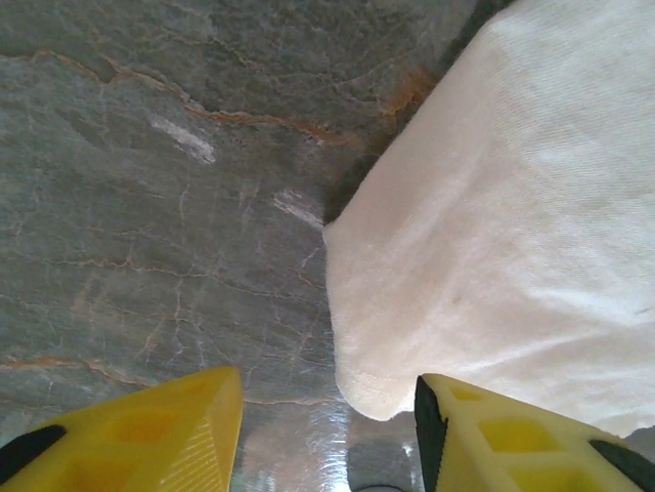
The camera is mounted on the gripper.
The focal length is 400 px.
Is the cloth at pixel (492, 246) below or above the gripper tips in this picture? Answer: Above
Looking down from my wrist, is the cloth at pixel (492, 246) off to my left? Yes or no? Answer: No
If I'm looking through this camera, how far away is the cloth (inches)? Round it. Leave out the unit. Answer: 5
